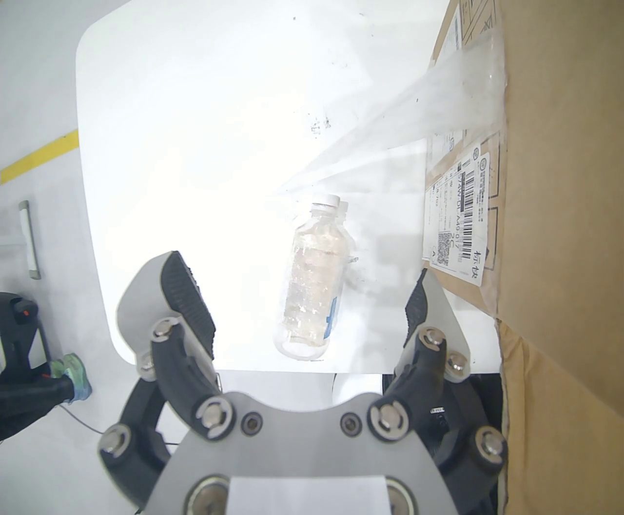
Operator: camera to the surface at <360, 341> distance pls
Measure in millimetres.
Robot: 295 millimetres
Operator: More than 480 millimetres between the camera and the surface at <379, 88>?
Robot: No
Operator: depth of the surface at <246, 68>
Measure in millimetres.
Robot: 288 millimetres
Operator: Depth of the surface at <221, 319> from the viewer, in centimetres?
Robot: 33.8 centimetres
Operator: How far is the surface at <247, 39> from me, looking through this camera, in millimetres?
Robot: 283 millimetres
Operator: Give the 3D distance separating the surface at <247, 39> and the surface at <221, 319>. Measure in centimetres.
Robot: 37.7 centimetres
